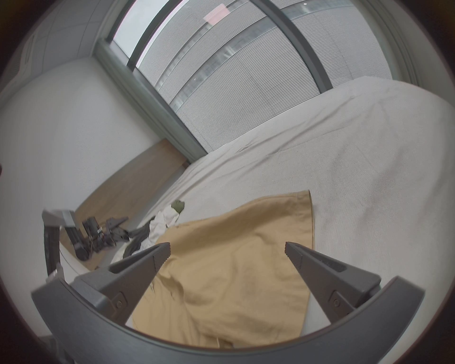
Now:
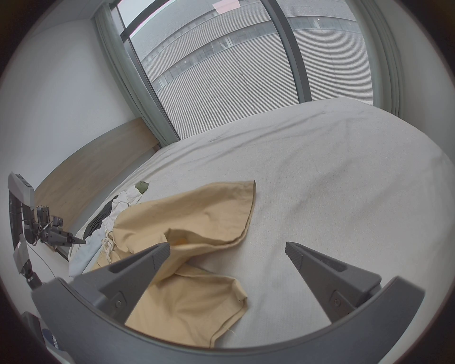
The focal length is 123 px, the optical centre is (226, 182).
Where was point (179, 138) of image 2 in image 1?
[206, 152]
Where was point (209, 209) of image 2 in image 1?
[260, 229]
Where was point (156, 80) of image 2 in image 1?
[173, 101]
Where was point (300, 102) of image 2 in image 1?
[321, 91]
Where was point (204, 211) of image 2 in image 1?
[255, 233]
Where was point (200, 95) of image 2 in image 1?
[219, 107]
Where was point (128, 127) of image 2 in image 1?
[155, 149]
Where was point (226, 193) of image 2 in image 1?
[279, 210]
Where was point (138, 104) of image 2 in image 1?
[161, 126]
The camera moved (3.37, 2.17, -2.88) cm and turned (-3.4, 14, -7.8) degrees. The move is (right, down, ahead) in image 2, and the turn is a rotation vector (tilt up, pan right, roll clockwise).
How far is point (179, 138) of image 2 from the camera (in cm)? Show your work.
In image 1: (206, 152)
Lens distortion: small
Corrected for the turn = (206, 152) rotated by (3.4, -14, 7.8) degrees = (178, 137)
Parallax in x = 178 - 179 = -1 px, too small to triangulate
Depth by eye: about 139.1 cm
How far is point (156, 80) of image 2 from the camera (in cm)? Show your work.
In image 1: (173, 101)
Lens distortion: too large to triangulate
Depth by eye: about 101.4 cm
